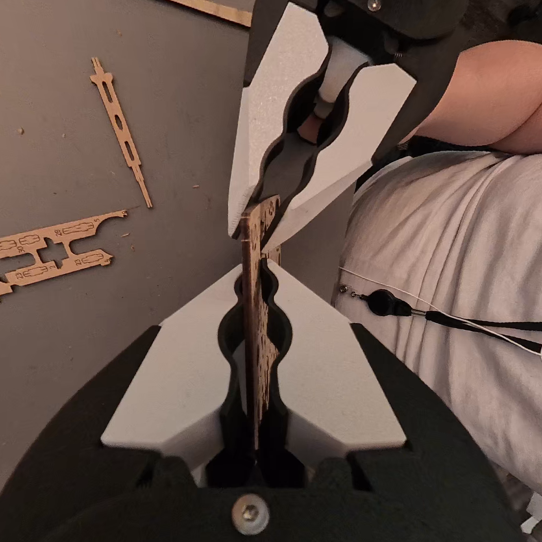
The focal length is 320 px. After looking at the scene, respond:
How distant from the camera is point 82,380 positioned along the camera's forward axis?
20.8 cm

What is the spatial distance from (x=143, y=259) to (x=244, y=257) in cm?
13.6

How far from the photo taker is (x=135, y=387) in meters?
0.073

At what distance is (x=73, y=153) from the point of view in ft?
0.601

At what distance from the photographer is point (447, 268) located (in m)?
0.347

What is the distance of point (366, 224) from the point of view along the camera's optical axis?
40.8cm

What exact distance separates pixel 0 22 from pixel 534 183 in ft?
1.378

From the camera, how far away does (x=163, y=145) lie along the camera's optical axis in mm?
206

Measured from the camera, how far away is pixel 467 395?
1.083 ft

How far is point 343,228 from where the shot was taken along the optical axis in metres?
0.297

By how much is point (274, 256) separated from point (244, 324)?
0.357 ft

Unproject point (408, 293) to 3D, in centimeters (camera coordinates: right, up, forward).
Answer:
(15.3, -2.6, 36.0)

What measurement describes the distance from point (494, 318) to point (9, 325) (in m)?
0.399

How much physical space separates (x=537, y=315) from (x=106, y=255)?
366 mm

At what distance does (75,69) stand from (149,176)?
6.3 centimetres

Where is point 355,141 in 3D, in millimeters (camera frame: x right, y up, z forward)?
(38, 57, 148)

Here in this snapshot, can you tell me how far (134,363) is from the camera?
80mm

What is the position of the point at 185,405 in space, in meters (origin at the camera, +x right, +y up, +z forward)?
(-0.020, -0.031, 0.069)

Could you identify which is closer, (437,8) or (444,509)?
(444,509)
